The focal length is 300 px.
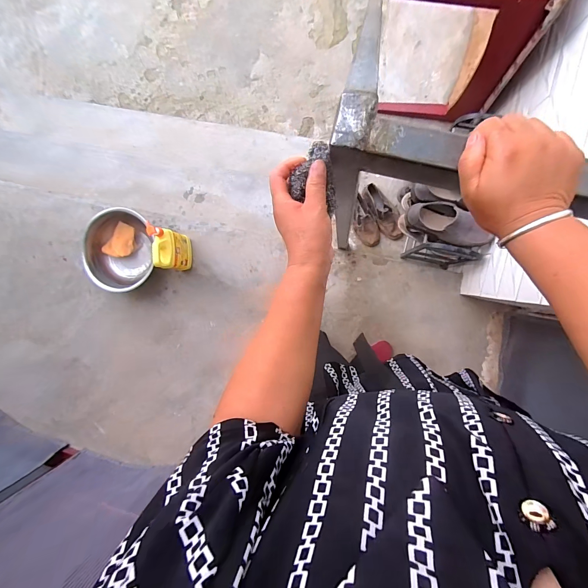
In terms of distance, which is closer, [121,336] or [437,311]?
[437,311]

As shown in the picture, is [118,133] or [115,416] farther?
[118,133]

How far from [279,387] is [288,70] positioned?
6.789ft

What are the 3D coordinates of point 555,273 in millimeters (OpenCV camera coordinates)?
(214, -17, 244)

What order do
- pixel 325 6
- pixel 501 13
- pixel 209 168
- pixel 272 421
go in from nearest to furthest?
1. pixel 272 421
2. pixel 501 13
3. pixel 209 168
4. pixel 325 6

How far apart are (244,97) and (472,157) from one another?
6.422 ft

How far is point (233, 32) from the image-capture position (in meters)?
1.84

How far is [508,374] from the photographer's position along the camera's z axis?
1.08 m

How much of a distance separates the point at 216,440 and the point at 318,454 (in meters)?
0.10

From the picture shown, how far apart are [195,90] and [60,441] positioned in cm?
210.4

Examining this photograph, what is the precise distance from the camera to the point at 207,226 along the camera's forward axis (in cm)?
126.7

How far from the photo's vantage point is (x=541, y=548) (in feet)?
0.43

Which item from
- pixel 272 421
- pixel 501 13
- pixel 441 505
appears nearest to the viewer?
pixel 441 505

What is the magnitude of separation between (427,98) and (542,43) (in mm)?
459

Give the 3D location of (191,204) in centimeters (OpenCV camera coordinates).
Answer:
(-52.4, -45.6, 151.7)

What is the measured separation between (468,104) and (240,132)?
1097mm

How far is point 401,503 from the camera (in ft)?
0.51

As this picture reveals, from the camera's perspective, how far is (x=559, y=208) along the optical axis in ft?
0.86

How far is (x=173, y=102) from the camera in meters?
1.92

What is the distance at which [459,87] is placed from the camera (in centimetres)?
126.6

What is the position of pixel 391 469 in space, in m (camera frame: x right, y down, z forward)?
(0.057, 0.102, 0.173)

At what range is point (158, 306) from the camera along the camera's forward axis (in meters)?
1.36

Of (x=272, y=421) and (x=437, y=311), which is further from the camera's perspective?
(x=437, y=311)
